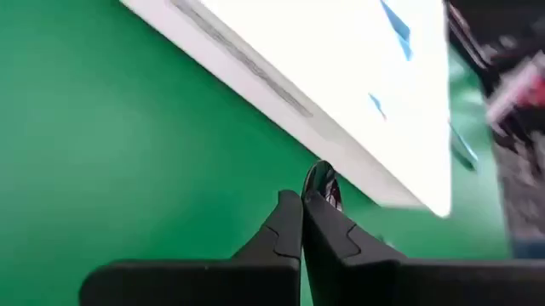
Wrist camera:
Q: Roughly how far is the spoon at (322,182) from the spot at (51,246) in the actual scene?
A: approximately 10.6 cm
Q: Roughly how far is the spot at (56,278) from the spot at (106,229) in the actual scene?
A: approximately 2.2 cm
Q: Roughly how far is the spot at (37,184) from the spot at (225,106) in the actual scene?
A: approximately 9.5 cm
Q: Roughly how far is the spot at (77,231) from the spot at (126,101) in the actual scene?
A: approximately 6.1 cm
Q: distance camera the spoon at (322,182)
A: approximately 11.4 cm
